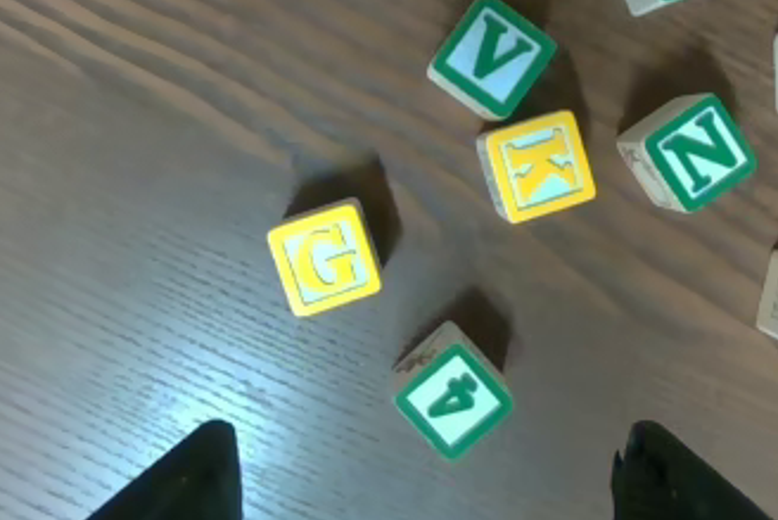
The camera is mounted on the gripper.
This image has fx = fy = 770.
Question: Answer true or false: the yellow-topped cube at (319,241) is to the right of the green-framed cube at (494,58).
Answer: false

Question: Which would a vertical shutter slit moving right-to-left across the frame expose first, the green-framed cube at (494,58) or the yellow-topped cube at (319,241)?
Answer: the green-framed cube

